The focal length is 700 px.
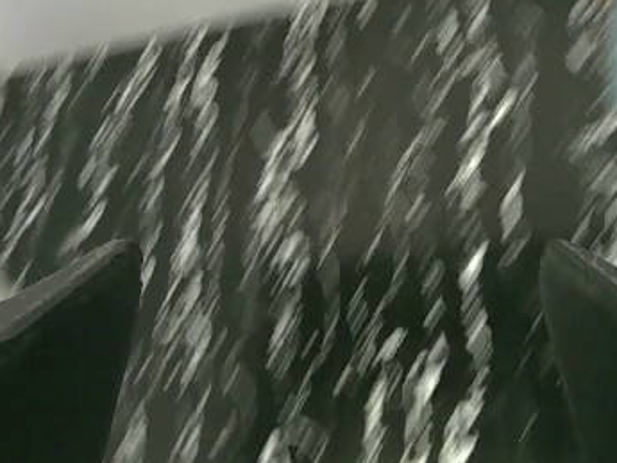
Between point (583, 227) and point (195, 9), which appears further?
point (195, 9)

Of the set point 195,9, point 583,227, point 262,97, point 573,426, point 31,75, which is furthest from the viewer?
point 31,75

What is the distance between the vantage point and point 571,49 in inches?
25.31

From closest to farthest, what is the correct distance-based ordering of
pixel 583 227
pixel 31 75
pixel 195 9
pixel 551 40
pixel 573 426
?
1. pixel 573 426
2. pixel 583 227
3. pixel 551 40
4. pixel 195 9
5. pixel 31 75

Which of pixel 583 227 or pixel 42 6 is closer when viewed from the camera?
pixel 583 227

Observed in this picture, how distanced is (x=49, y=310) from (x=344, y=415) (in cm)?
54.8

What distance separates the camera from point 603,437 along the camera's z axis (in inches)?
4.60

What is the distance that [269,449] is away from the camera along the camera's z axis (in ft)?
2.144

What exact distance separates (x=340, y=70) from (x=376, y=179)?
0.485ft

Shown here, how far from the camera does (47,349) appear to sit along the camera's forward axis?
107mm

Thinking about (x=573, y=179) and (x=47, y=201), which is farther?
(x=47, y=201)

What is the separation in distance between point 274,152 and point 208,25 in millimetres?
237

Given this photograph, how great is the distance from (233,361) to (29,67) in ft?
2.001

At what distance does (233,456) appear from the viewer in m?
0.668

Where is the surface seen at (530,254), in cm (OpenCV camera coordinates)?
(19.1, 2.0, 59.8)

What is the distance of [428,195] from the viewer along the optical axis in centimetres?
66.3

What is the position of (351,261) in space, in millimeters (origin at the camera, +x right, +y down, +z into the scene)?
(42, 28, 677)

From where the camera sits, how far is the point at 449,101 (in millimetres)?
687

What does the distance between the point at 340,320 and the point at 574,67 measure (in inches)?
12.78

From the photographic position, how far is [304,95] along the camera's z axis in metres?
0.777

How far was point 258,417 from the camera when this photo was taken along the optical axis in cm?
67.0

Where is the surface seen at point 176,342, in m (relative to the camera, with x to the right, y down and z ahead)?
(-0.135, 0.112, 0.743)

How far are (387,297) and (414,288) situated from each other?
0.026 m
